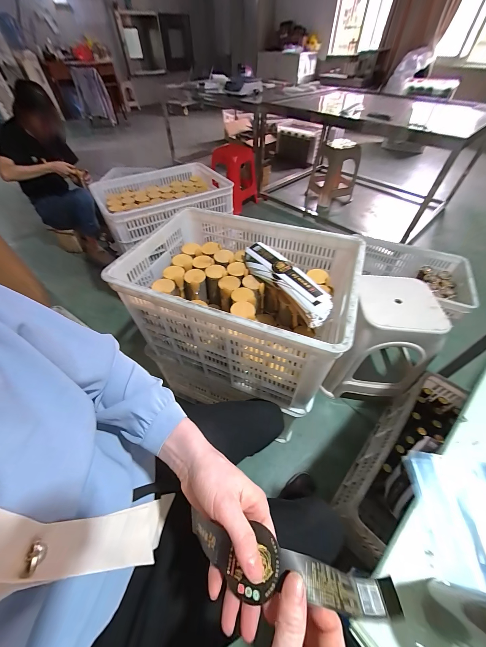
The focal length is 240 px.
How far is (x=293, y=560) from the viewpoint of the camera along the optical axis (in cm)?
22.7

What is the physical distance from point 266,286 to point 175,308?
0.293 meters

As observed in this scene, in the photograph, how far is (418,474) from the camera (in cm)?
40.2

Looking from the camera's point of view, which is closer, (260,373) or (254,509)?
(254,509)

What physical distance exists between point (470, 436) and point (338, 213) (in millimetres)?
2126

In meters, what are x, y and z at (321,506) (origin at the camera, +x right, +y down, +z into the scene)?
(0.154, 0.359, 0.461)

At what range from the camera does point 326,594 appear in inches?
8.50

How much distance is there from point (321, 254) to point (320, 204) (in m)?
1.858

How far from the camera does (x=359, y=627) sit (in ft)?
0.989

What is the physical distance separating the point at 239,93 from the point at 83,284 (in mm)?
1943

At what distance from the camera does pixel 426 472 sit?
0.402 m

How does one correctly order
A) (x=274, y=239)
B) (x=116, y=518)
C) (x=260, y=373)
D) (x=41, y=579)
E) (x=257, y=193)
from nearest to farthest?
1. (x=41, y=579)
2. (x=116, y=518)
3. (x=260, y=373)
4. (x=274, y=239)
5. (x=257, y=193)

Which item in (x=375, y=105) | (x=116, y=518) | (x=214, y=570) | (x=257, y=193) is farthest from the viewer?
(x=257, y=193)

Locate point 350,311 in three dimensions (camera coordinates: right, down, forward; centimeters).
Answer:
(22.6, -2.4, 49.7)

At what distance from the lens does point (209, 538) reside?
26.7cm

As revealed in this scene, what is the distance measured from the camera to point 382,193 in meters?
2.303

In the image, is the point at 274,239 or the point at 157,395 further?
the point at 274,239

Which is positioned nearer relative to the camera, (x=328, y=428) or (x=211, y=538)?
(x=211, y=538)

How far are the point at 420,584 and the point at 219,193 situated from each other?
1310 millimetres

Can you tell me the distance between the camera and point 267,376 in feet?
2.105

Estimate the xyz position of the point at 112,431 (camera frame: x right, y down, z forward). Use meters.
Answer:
(-0.220, 0.182, 0.396)

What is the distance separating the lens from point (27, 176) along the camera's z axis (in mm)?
1276

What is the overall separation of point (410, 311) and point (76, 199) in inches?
73.22
